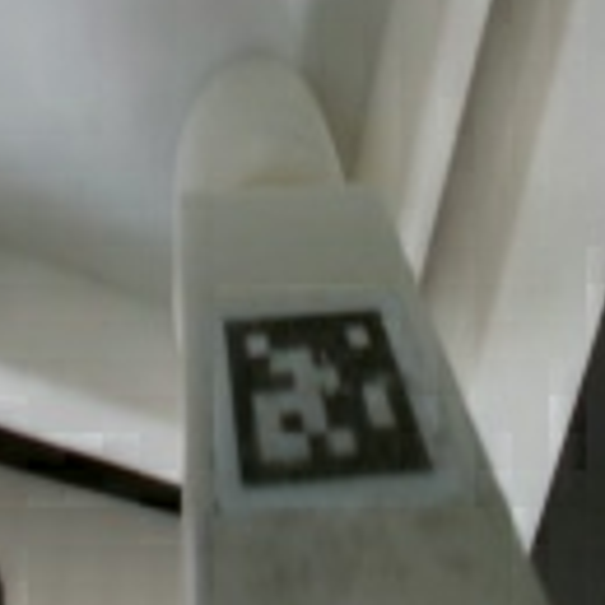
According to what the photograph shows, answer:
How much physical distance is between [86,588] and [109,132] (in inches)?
2.01

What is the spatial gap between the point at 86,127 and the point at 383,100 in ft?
0.19

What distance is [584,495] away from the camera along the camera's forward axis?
0.19m

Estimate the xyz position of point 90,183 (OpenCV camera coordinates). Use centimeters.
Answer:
(-4.3, -1.3, 14.5)

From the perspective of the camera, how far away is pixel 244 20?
142mm

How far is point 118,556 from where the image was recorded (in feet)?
0.49

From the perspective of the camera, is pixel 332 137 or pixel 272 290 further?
pixel 332 137

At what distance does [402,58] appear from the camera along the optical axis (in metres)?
0.14

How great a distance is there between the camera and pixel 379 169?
5.60 inches

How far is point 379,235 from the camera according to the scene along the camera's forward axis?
0.343 ft

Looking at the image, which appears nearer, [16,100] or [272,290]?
[272,290]

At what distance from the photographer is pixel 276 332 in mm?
89

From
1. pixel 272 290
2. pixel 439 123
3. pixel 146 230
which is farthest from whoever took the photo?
pixel 146 230

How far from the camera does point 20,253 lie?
5.78 inches

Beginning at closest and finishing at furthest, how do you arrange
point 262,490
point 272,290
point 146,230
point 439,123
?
point 262,490, point 272,290, point 439,123, point 146,230

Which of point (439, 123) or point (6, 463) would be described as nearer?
point (439, 123)

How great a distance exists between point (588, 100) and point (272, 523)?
82mm

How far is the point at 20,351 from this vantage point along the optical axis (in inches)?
5.09

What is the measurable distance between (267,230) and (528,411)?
6.3cm

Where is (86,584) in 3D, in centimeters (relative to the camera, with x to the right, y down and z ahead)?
(-4.3, 3.1, 14.5)

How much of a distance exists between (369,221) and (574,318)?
0.05 m

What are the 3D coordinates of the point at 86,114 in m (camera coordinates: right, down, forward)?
(-0.043, -0.021, 0.142)

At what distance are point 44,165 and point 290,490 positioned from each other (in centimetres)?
9.0
